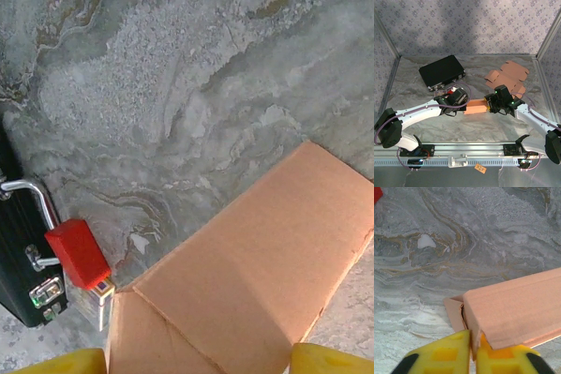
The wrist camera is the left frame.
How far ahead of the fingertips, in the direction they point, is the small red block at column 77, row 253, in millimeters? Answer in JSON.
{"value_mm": 217}

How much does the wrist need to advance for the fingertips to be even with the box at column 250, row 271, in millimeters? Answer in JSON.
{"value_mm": 19}

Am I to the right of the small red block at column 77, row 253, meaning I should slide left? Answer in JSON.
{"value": true}

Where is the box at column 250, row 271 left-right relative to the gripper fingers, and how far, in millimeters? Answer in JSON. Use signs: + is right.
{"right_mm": 15}

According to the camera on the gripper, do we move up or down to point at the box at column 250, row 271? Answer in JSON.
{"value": "up"}

